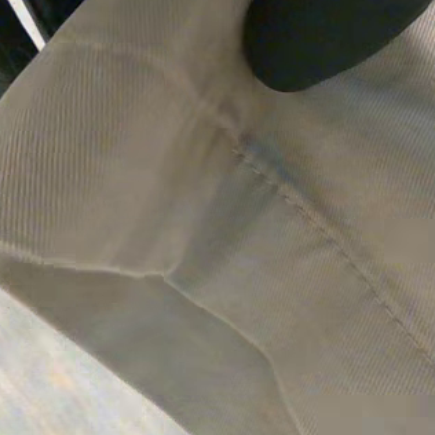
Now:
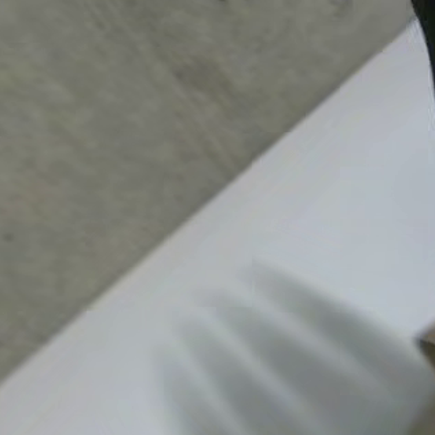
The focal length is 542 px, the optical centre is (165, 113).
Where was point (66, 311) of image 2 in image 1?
out of view
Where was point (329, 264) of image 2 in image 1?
out of view
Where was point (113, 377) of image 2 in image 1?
out of view
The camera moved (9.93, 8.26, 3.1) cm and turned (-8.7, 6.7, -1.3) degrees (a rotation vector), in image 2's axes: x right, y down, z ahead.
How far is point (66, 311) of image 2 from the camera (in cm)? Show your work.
Same point in image 1: out of view, so can't triangulate
Depth ~ 50.2 cm
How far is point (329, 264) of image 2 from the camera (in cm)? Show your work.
Same point in image 1: out of view, so can't triangulate
Depth ~ 30.7 cm
